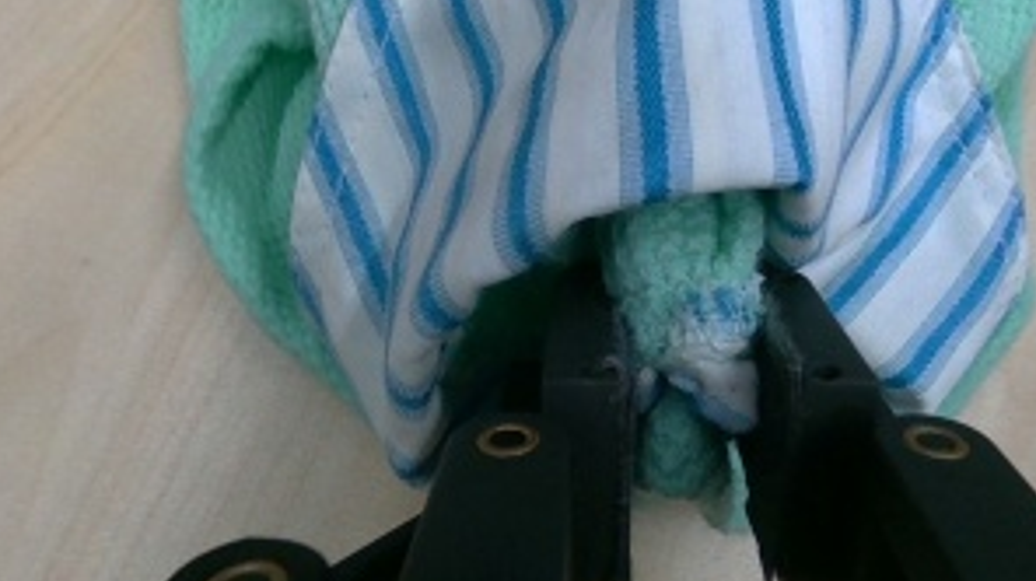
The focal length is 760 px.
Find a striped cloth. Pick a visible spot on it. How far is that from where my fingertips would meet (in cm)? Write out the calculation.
Where the fingertips would meet: pixel (674, 323), depth ≈ 11.4 cm
Striped cloth: pixel (652, 26), depth ≈ 7.3 cm
Forward = object depth - fingertip depth = 7.3 - 11.4 = -4.1 cm
Right of the fingertips ≈ -0.5 cm
Down from the fingertips ≈ -3.1 cm
Total distance = √(forward² + right² + down²) = √((-4.1)² + (-0.5)² + (-3.1)²) = 5.2 cm
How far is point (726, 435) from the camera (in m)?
0.09
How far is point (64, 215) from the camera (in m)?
0.14
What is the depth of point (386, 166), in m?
0.09
